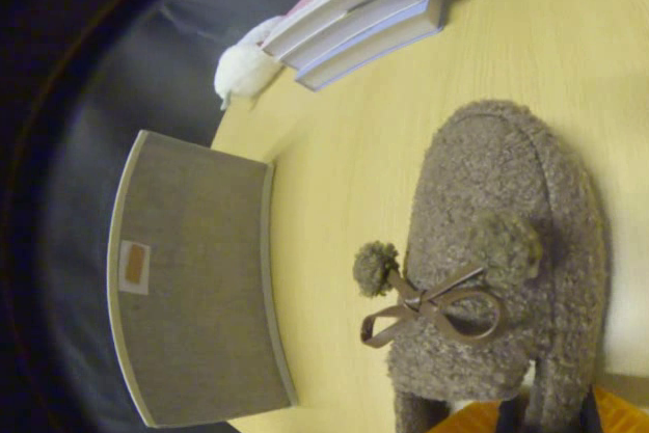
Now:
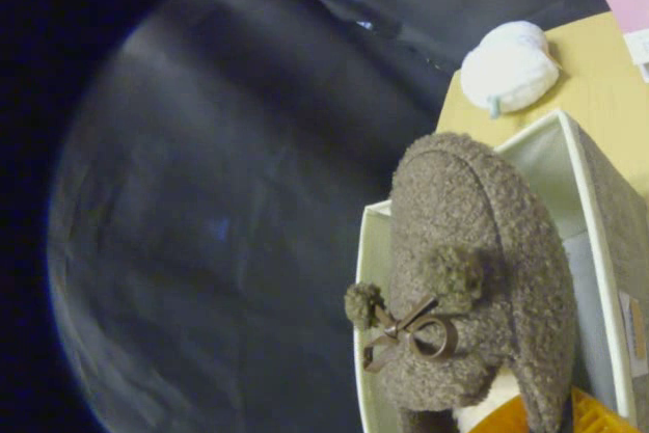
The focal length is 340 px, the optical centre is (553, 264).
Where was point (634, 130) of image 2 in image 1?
[299, 99]
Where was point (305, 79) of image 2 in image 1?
out of view
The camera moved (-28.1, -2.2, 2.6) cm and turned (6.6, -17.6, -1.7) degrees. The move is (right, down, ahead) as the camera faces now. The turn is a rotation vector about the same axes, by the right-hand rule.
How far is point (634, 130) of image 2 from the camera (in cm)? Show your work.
In image 1: (299, 99)
Lens distortion: too large to triangulate
Depth ≈ 33.9 cm
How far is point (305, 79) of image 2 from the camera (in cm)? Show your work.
In image 1: out of view, so can't triangulate
Depth ≈ 40.1 cm
